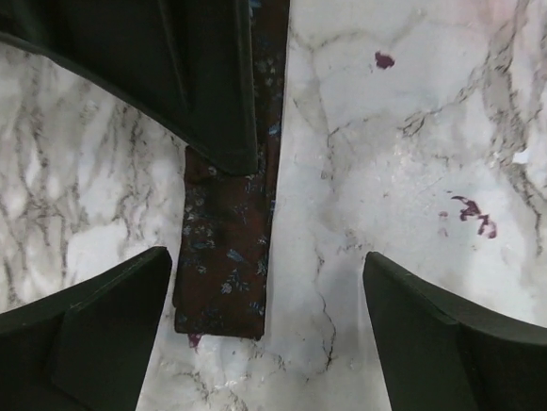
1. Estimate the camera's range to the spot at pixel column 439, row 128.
16.8 centimetres, roughly.
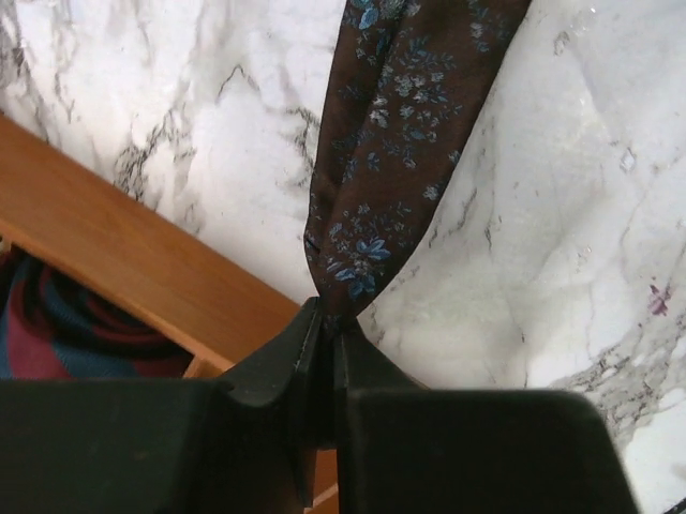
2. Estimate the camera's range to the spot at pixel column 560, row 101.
13.0 centimetres, roughly.
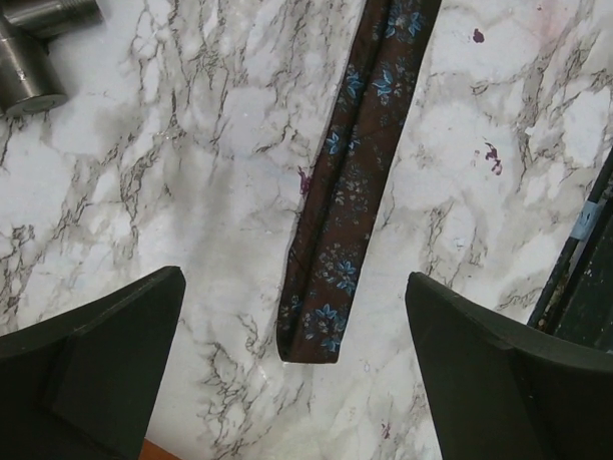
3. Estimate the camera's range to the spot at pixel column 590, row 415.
5.3 centimetres, roughly.
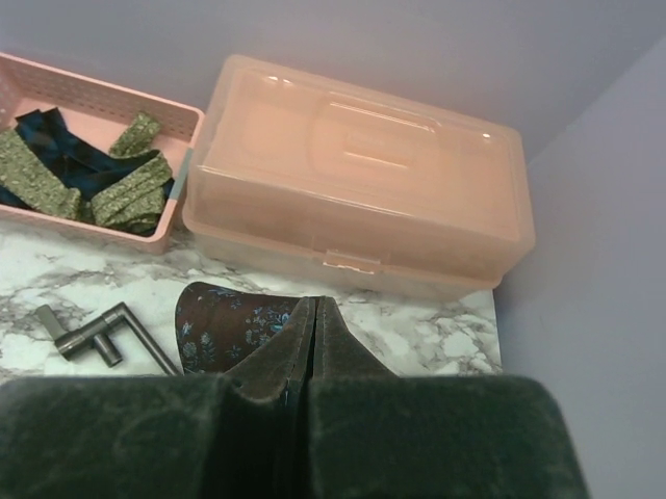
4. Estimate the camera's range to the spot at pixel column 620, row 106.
50.2 centimetres, roughly.
